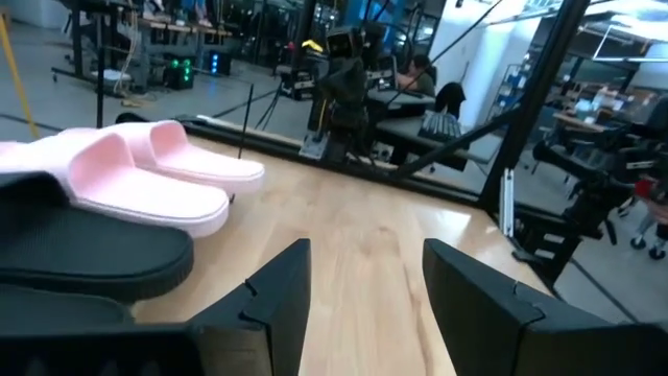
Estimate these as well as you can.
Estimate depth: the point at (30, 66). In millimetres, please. 3764 millimetres.
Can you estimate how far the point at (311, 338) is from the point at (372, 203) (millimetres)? 383 millimetres.
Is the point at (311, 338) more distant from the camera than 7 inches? Yes.
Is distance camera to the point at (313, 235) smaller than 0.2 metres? No.
